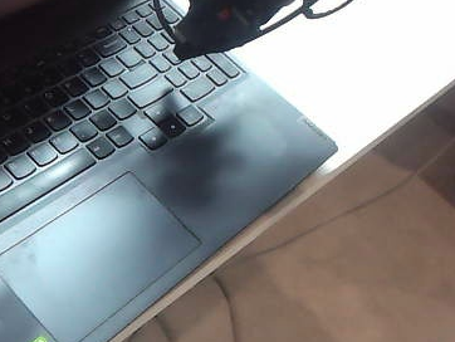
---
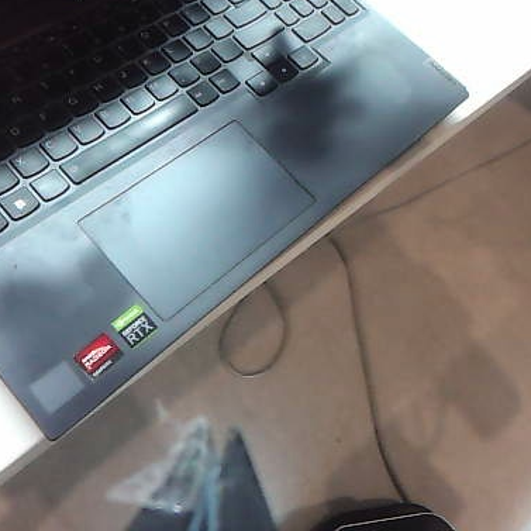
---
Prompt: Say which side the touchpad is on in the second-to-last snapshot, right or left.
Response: left

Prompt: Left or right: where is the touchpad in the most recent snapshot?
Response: left

